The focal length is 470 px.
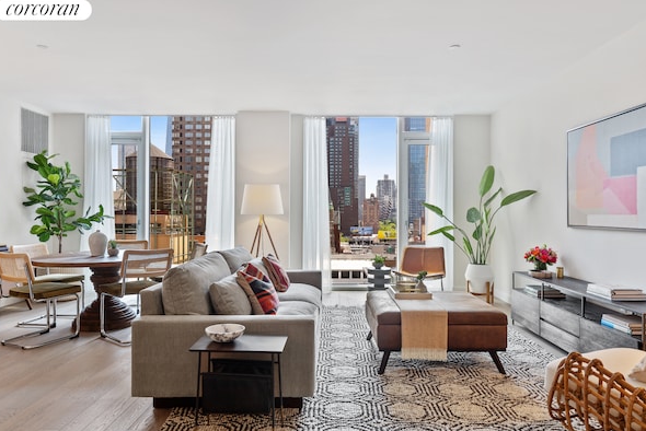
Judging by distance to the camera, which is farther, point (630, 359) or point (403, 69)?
point (403, 69)

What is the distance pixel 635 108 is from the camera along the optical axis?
352cm

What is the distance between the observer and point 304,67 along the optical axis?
4613 millimetres

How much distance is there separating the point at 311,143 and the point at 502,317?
14.0ft

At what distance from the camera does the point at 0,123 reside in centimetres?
564

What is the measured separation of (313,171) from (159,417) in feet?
15.4

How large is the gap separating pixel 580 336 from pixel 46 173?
20.4 ft

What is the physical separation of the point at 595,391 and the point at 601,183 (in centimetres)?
274

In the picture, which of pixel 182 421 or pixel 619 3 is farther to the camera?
pixel 619 3

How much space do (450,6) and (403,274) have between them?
3.26 m

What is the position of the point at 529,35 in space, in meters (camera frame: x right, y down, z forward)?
(1.67, -1.46, 3.78)

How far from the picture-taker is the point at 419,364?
3.54 meters

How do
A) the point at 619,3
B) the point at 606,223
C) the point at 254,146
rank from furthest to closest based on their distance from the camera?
the point at 254,146 > the point at 606,223 > the point at 619,3

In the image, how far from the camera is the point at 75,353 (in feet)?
12.6

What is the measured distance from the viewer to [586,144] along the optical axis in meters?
4.18

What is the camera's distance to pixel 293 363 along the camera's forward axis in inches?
104

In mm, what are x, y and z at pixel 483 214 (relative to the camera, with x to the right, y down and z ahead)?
(2290, -8, 6691)

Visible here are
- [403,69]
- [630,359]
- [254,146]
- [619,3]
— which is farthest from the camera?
[254,146]

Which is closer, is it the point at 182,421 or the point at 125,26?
the point at 182,421

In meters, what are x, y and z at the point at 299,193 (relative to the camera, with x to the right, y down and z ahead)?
(-0.35, -0.33, 6.96)

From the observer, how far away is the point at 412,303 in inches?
142

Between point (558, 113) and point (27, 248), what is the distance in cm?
552

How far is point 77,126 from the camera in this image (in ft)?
22.6
